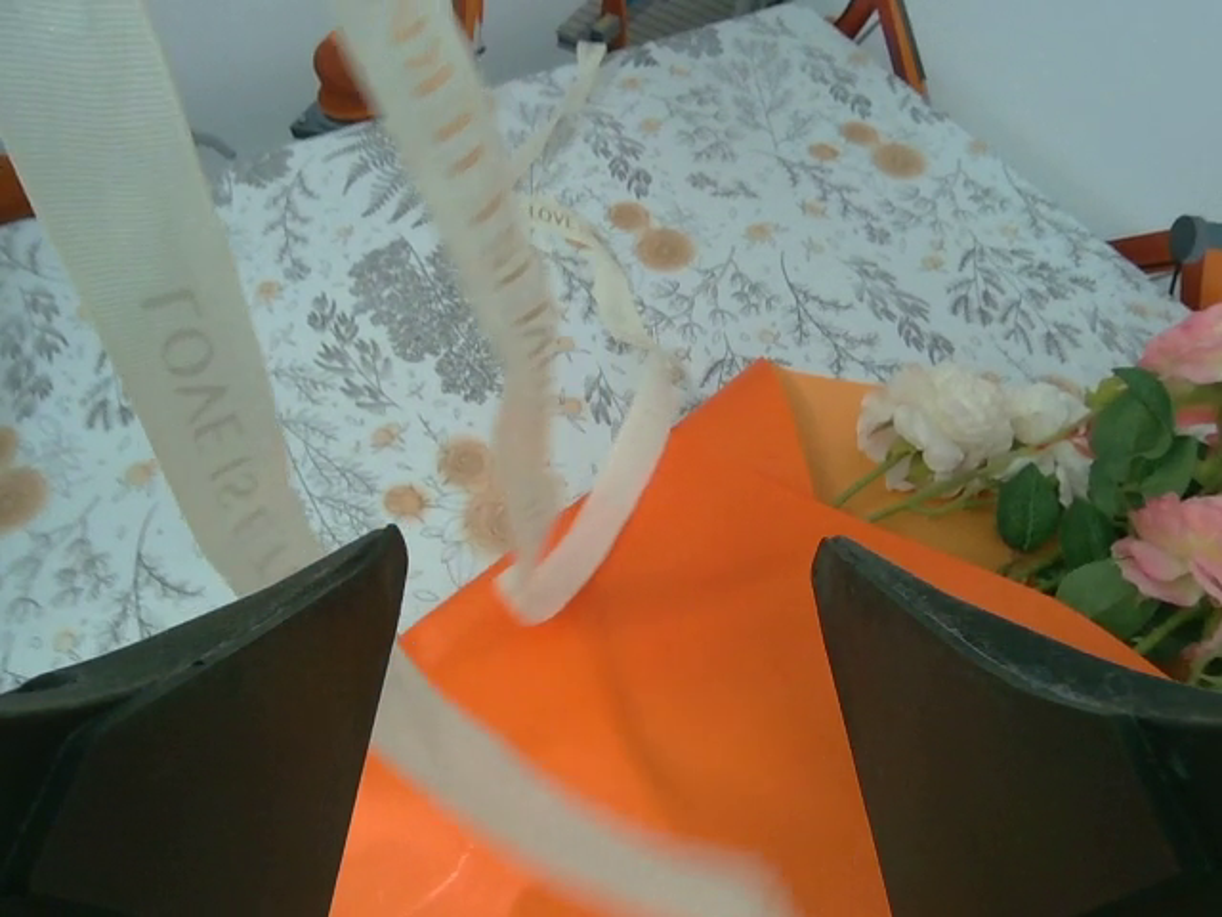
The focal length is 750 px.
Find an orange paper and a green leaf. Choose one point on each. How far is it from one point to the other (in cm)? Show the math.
Orange paper: pixel (676, 692), depth ≈ 29.4 cm
Green leaf: pixel (1028, 507), depth ≈ 35.9 cm
Offset in the image plane ≈ 18.8 cm
Depth offset = 35.9 - 29.4 = 6.5 cm
Distance = √(offset in the image plane² + depth offset²) = √(18.8² + 6.5²) = 19.9 cm
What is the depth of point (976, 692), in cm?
8.3
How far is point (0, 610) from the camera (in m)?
0.36
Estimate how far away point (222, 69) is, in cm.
56.5
